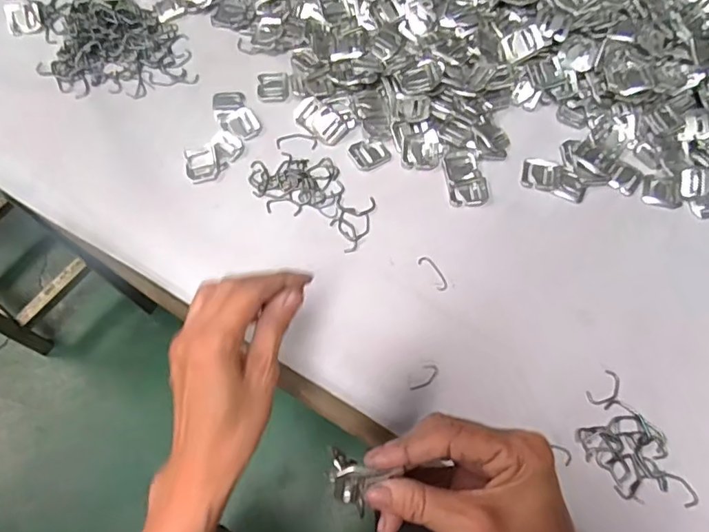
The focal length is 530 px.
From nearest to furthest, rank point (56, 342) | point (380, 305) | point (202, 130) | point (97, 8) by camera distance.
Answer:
point (380, 305)
point (202, 130)
point (97, 8)
point (56, 342)

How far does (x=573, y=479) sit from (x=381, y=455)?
210 millimetres

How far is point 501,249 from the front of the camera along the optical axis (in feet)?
1.50

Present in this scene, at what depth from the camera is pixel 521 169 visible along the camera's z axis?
490 millimetres

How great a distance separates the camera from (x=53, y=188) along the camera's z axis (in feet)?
1.58

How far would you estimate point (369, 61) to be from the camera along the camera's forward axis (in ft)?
1.70

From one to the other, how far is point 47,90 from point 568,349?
0.55 m

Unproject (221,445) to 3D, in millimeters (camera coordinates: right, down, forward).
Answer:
(-72, 97, 285)

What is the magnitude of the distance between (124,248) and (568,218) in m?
0.39

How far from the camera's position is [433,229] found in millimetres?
467

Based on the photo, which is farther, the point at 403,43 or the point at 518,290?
the point at 403,43

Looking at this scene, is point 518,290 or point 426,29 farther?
point 426,29

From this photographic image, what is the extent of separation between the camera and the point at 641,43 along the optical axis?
501 millimetres

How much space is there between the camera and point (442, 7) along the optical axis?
53.9cm

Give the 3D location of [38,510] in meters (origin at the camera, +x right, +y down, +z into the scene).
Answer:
(-0.677, 0.524, 1.127)

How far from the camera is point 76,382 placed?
1.22 metres

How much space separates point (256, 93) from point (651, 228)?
0.39m

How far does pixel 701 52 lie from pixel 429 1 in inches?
10.28

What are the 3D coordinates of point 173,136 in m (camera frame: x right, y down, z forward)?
(-0.174, -0.125, 0.506)

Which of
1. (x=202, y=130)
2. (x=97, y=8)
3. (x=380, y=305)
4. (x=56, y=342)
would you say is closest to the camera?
(x=380, y=305)

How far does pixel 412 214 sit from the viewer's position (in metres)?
0.47

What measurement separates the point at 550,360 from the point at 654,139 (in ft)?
0.77

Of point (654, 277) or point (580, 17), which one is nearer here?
point (654, 277)
